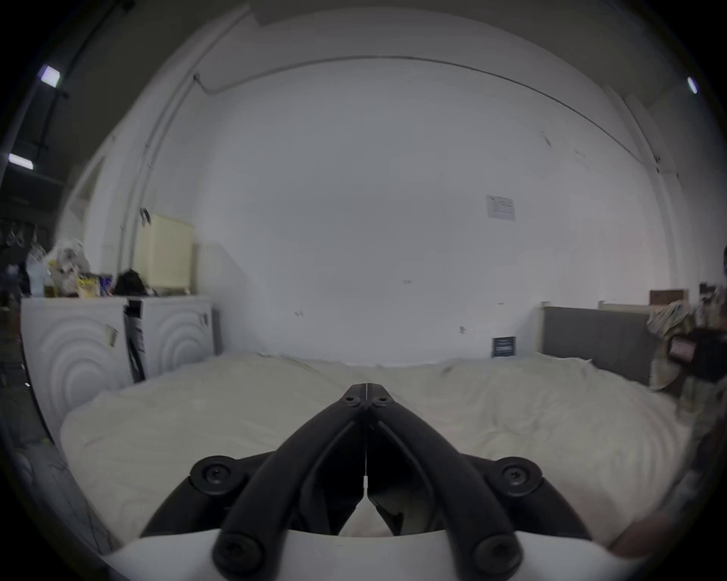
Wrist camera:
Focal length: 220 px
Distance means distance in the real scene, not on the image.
Straight-line distance, the spot at pixel (301,138) to the spot at pixel (347,194)?
Answer:
0.62 m.
From where this photo was taken, how far away is the spot at pixel (254,422)?
Answer:
0.49 m.
How far does the spot at pixel (347,194) lie from the point of view of this shot?
Answer:
1.26 m.
The spot at pixel (254,422) and the spot at pixel (386,235): distance?
Answer:
1.12 m.
Could you estimate how far the spot at pixel (313,310) is from the camera?
Answer:
1.26 m.
